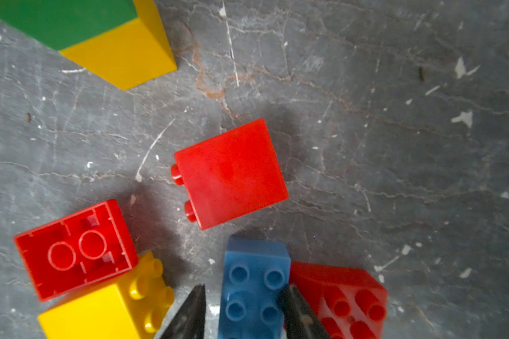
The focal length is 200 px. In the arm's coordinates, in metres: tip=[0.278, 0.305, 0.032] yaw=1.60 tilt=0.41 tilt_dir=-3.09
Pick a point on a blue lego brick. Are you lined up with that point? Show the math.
Blue lego brick: pixel (252, 299)
Where the gripper would land: (248, 294)
Offset right in the image ≈ 0.001 m
Offset up in the image ≈ -0.001 m
Image right, in the arm's axes = (cos(yaw), sin(yaw)) = (cos(1.60), sin(1.60)) = (-0.029, 1.000)
Image up, in the arm's axes = (-sin(yaw), cos(yaw)) = (-1.000, -0.029)
Move = offset right · image right + offset up · image up = 0.001 · (-0.029, 1.000) + (-0.001) · (-1.000, -0.029) = (0.001, 0.001) m
Target = tip + move = (0.278, 0.305) + (0.001, 0.001) = (0.279, 0.306) m
Length of the move = √(0.001² + 0.001²) = 0.001 m
Lined up (within 0.02 m)? 0.001 < 0.02, so yes
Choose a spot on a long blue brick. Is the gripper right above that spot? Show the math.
Long blue brick: pixel (250, 267)
Where the gripper would land: (248, 294)
Offset right in the image ≈ 0.000 m
Offset up in the image ≈ 0.013 m
Image right, in the arm's axes = (cos(yaw), sin(yaw)) = (cos(1.60), sin(1.60)) = (-0.029, 1.000)
Image up, in the arm's axes = (-sin(yaw), cos(yaw)) = (-1.000, -0.029)
Move = offset right · image right + offset up · image up = 0.000 · (-0.029, 1.000) + 0.013 · (-1.000, -0.029) = (-0.013, 0.000) m
Target = tip + move = (0.278, 0.305) + (-0.013, 0.000) = (0.265, 0.305) m
Length of the move = √((-0.013)² + 0.000²) = 0.013 m
Lined up (within 0.02 m)? 0.013 < 0.02, so yes
